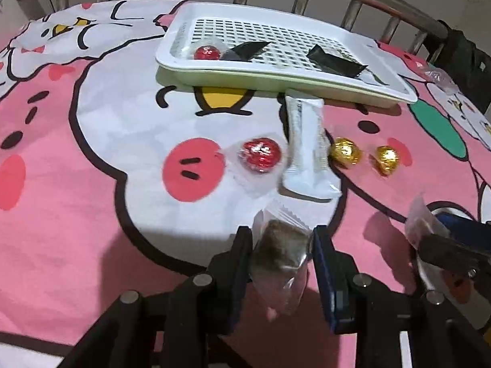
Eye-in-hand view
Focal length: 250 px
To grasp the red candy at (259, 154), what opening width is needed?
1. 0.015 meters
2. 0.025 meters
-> 2. 0.025 meters
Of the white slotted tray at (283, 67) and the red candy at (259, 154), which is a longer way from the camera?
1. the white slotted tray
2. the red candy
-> 1. the white slotted tray
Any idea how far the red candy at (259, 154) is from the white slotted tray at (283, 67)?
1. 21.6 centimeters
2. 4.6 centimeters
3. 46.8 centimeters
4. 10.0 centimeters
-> 4. 10.0 centimeters
